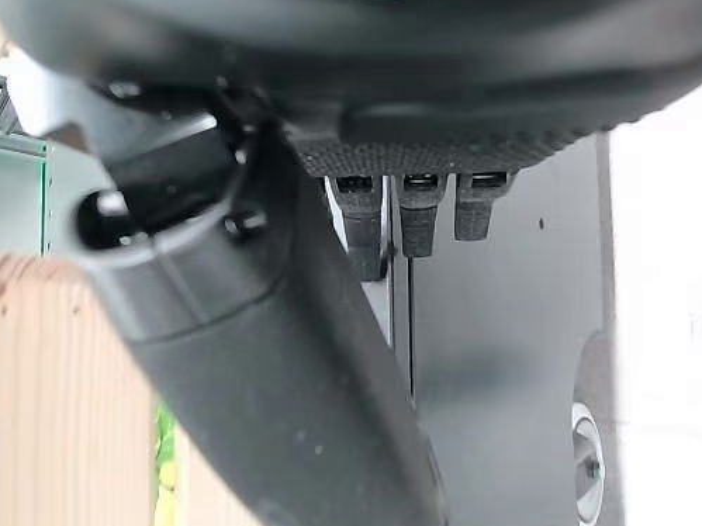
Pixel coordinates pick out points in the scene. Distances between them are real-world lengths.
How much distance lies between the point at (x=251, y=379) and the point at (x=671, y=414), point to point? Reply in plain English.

Approximately 0.552 meters.

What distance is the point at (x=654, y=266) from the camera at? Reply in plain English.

The camera is 0.471 meters from the point at (x=654, y=266).

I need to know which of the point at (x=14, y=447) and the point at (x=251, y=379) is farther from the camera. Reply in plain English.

The point at (x=14, y=447), by depth.

